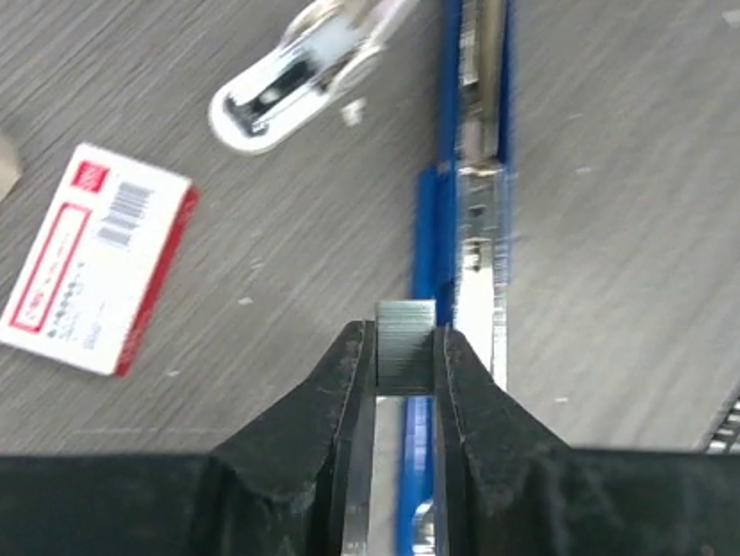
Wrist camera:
Prompt: Tell me how far into the scene the surface at (193, 8) sits, measured from the camera. Tell me briefly.
Response: Estimated at 26.3 centimetres.

Prompt: Tell me how far into the scene the surface at (598, 382) sits, measured from the camera. Tell me briefly.
Response: Estimated at 27.0 centimetres.

Prompt: Tell me how far into the scene the surface at (143, 259) sits, measured from the camera. Tell me briefly.
Response: Estimated at 23.0 centimetres.

Prompt: Tell me how far into the scene the surface at (630, 371) sits, measured from the camera. Tell me briefly.
Response: Estimated at 27.3 centimetres.

Prompt: Tell me how far into the scene the surface at (580, 403) sits, measured from the camera. Tell me briefly.
Response: Estimated at 26.7 centimetres.

Prompt: Tell me how far into the scene the surface at (687, 319) sits, measured from the camera. Tell me briefly.
Response: Estimated at 28.0 centimetres.

